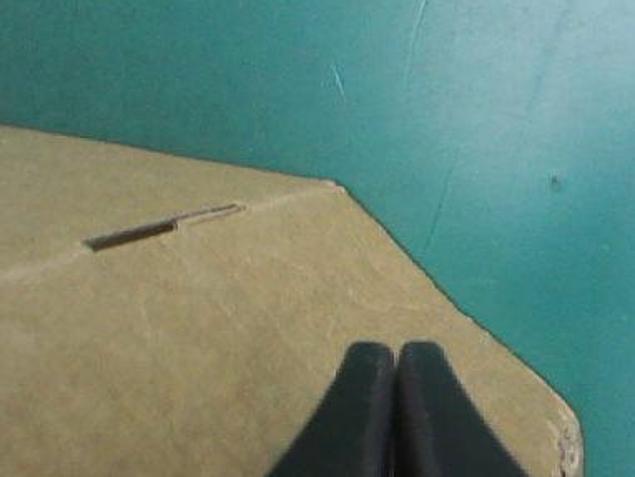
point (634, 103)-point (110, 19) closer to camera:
point (634, 103)
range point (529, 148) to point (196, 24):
117 millimetres
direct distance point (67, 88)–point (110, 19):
30 millimetres
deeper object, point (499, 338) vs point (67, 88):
point (67, 88)
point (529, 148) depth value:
240 millimetres
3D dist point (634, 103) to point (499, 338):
81 millimetres
